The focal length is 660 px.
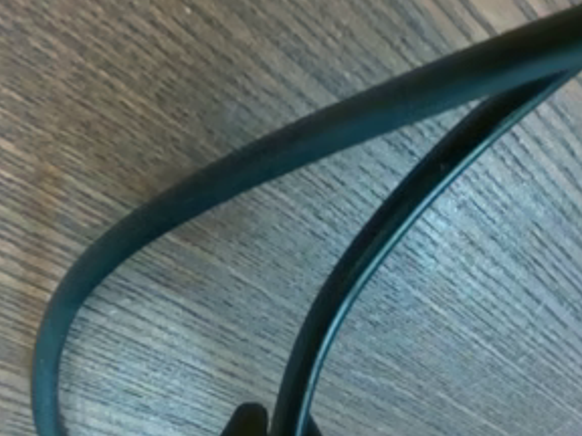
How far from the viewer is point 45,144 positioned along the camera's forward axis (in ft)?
0.286

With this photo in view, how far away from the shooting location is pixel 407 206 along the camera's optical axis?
0.283 ft

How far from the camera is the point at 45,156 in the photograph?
8.8 cm

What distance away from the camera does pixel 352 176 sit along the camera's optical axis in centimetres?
10.5

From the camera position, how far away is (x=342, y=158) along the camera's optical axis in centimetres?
10.3

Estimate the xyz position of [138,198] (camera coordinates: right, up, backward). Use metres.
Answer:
(-0.022, 0.003, -0.095)

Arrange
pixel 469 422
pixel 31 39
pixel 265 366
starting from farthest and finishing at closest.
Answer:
pixel 469 422 → pixel 265 366 → pixel 31 39

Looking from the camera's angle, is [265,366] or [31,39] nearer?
[31,39]

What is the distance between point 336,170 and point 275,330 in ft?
0.106

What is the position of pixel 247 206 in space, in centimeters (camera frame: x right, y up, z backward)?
(-0.7, 0.2, -10.2)

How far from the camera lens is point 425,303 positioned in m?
0.126

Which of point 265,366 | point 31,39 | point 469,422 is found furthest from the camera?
point 469,422

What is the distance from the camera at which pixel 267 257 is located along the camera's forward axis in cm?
10.8

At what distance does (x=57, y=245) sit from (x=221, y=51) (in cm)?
3.7

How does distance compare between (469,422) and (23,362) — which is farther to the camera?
(469,422)

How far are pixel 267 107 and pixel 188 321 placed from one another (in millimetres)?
39

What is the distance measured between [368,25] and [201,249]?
0.139 ft

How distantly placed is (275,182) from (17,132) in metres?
0.038

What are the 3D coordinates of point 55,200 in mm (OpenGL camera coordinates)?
(-33, 2, -92)

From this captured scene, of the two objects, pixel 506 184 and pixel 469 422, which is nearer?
pixel 506 184

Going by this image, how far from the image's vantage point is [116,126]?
0.089m

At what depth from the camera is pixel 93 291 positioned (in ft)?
0.332

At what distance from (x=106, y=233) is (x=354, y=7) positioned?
48 mm
